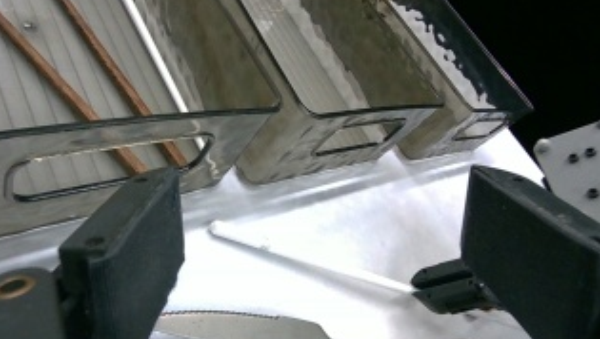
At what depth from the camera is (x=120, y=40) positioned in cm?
27.5

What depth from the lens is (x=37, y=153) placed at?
0.453 ft

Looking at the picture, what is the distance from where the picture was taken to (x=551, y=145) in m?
0.201

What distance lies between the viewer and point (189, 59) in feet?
0.853

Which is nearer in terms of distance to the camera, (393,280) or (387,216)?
(393,280)

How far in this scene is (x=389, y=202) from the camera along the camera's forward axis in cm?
34.0

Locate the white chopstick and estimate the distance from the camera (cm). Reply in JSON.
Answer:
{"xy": [298, 256], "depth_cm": 25.8}

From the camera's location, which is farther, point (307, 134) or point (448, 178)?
point (448, 178)

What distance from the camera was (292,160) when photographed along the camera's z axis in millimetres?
263

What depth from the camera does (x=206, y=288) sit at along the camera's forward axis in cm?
21.5

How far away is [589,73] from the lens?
953mm

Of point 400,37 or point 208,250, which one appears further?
point 400,37

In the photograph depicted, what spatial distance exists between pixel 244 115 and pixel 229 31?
0.068 metres

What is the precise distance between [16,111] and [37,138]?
10.0 centimetres

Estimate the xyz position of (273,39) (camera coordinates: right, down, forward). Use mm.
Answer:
(-25, -121, 381)

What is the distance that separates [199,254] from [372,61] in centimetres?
23.4

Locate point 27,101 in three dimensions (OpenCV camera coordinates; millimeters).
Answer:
(-145, -36, 214)

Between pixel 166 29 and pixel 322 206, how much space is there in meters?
0.162
